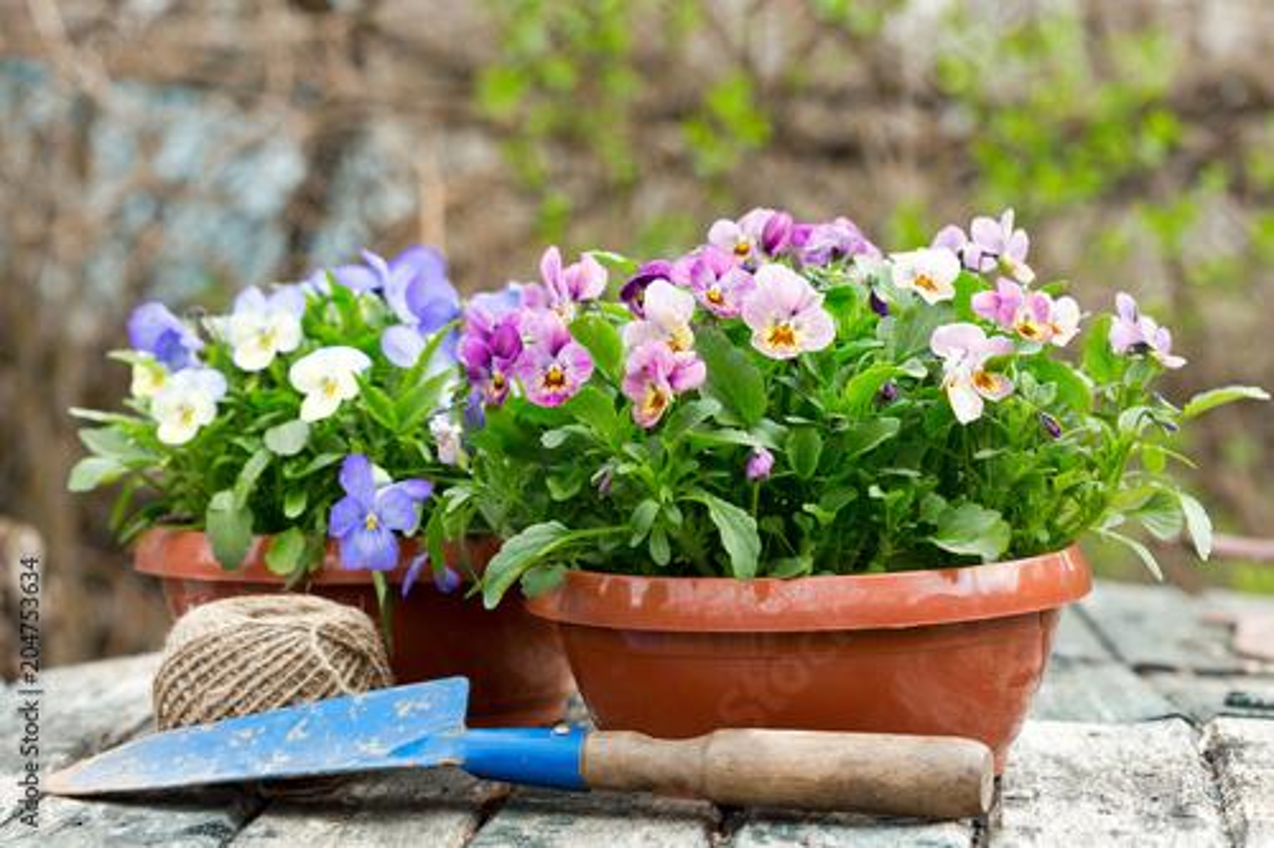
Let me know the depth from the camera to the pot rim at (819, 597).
66.0 cm.

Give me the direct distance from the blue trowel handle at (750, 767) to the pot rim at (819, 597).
6.1 cm.

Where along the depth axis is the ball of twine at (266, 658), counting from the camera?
70.9 cm.

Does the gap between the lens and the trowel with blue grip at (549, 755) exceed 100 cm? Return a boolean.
False

